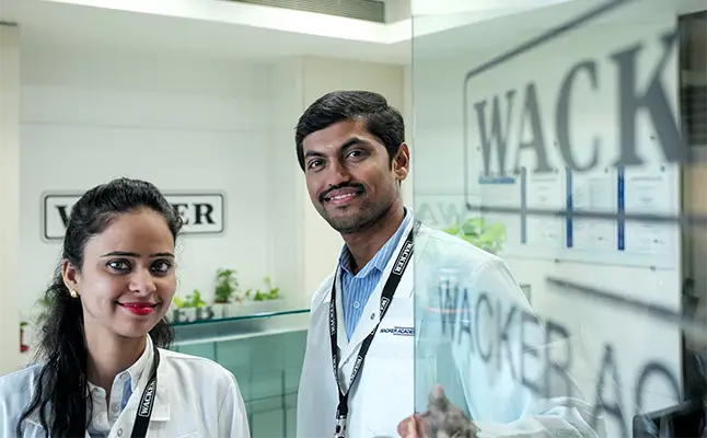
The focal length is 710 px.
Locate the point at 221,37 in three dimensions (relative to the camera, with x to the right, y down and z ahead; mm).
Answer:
(-802, -1102, 4305)

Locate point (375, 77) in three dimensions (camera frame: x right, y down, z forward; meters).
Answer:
(0.17, -1.05, 5.26)

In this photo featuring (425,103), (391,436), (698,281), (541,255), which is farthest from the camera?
(391,436)

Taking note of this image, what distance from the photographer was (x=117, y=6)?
3.61 m

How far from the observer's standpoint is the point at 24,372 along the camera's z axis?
144 centimetres

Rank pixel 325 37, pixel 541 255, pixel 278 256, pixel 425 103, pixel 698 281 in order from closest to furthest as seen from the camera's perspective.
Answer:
pixel 698 281 → pixel 541 255 → pixel 425 103 → pixel 325 37 → pixel 278 256

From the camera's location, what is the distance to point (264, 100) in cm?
534

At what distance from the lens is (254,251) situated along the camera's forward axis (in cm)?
530

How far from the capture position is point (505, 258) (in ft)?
3.48

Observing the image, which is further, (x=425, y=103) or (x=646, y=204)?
(x=425, y=103)

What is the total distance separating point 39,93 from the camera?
14.8 ft

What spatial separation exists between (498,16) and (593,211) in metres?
0.35

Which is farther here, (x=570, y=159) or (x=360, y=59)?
(x=360, y=59)

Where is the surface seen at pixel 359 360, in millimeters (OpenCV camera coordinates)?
(15, 343, 1715)

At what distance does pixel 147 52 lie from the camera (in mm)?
4688

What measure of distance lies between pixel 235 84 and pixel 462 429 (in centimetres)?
442

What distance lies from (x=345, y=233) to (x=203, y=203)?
340 centimetres

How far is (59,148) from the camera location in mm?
4543

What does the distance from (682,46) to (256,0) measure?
3473mm

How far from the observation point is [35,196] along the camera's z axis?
445 cm

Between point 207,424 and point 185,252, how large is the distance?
3583 millimetres

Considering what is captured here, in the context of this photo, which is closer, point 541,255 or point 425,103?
point 541,255

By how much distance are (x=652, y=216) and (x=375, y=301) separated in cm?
99
